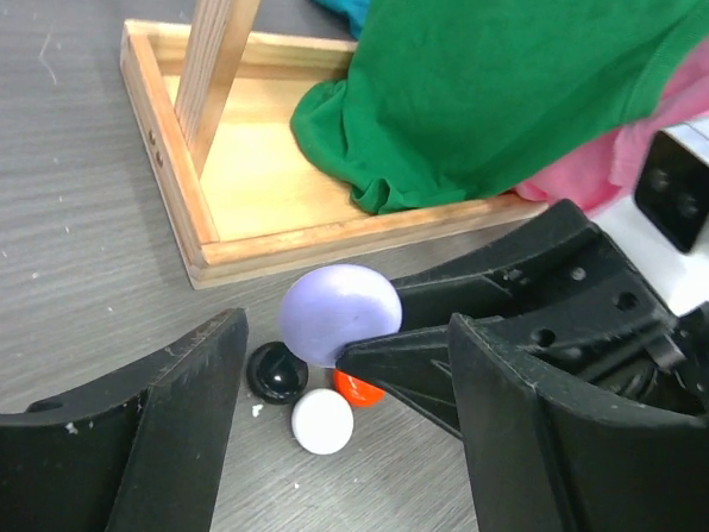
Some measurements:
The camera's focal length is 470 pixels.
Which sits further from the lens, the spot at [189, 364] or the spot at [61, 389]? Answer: spot at [61, 389]
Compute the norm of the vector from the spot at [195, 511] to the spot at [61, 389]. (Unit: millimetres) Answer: 253
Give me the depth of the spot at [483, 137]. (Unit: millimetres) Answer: 455
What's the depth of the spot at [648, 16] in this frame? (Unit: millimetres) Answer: 314
